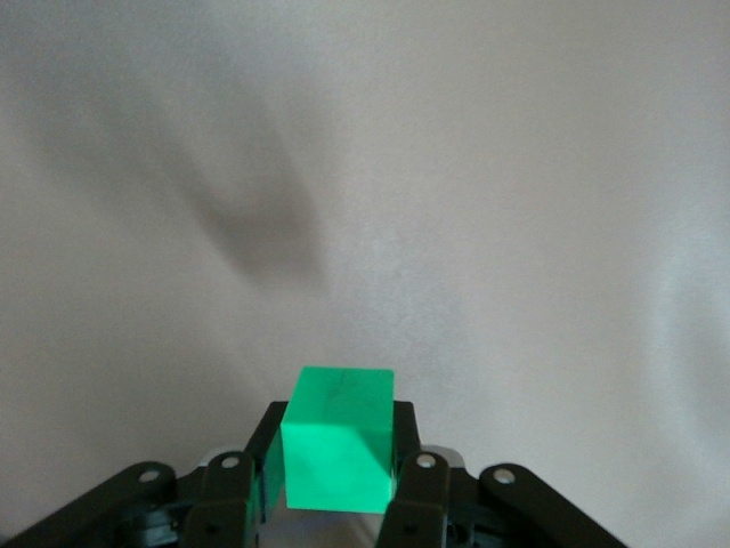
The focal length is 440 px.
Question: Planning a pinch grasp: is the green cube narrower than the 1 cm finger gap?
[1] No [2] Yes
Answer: 1

